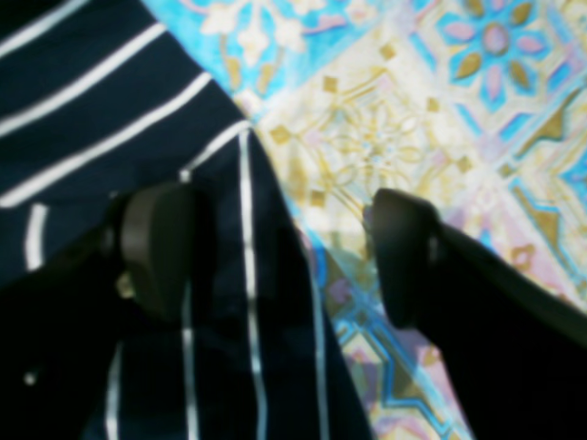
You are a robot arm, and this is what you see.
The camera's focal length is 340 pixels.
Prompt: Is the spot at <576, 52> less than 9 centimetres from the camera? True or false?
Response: False.

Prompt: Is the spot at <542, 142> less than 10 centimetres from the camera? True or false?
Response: False.

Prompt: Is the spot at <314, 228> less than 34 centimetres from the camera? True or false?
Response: True.

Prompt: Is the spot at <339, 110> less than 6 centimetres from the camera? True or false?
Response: False.

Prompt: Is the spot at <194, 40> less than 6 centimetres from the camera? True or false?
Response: False.

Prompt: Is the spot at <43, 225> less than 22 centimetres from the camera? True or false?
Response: True.

